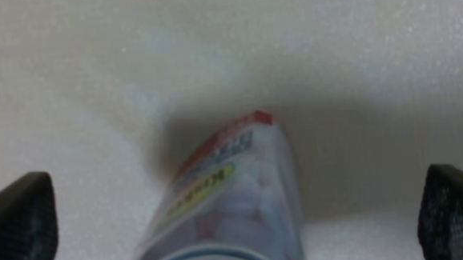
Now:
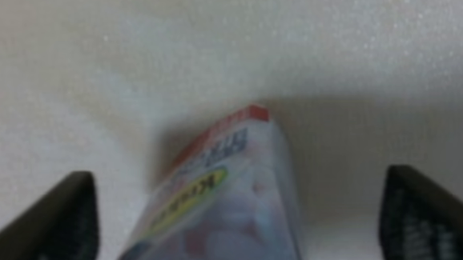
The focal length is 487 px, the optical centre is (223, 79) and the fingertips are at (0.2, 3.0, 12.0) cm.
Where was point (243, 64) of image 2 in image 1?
[248, 73]
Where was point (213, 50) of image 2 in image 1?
[220, 60]
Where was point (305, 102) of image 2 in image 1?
[305, 107]
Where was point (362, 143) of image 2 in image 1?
[359, 146]
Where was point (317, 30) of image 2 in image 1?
[316, 42]
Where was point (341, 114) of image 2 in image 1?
[339, 118]
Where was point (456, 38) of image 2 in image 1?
[443, 48]
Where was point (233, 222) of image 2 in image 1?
[241, 210]
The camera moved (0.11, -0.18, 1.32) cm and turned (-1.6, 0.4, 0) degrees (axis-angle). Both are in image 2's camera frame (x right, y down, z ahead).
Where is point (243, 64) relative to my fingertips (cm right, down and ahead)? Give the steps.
Match in image 1: (248, 73)
Lens distortion: small
Corrected for the turn = (248, 73) rotated by (1.6, -0.4, 0) degrees = (245, 59)
Shift in y = 59 - 64 = -5 px, too small to triangulate
Depth by eye ≈ 14.2 cm
Right of the camera = (x - centre x) × depth / focal length = (243 - 223) × 14.2 / 487 = 0.6 cm
Down from the camera = (y - centre y) × depth / focal length = (64 - 79) × 14.2 / 487 = -0.4 cm
Offset = (right, down, depth) - fingertips = (0.6, -0.4, 14.2) - (0.2, 3.0, 12.0) = (0.4, -3.4, 2.2) cm
Between the fingers? no
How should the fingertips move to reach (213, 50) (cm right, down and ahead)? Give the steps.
Match in image 1: (220, 60)
Lens distortion: small
Corrected for the turn = (220, 60) rotated by (1.6, -0.4, 0) degrees = (217, 46)
Shift in x = 217 - 213 = 4 px, too small to triangulate
Depth by eye ≈ 14.2 cm
Right of the camera = (x - centre x) × depth / focal length = (213 - 223) × 14.2 / 487 = -0.3 cm
Down from the camera = (y - centre y) × depth / focal length = (50 - 79) × 14.2 / 487 = -0.8 cm
Offset = (right, down, depth) - fingertips = (-0.3, -0.8, 14.2) - (0.2, 3.0, 12.0) = (-0.5, -3.8, 2.2) cm
Between the fingers? no
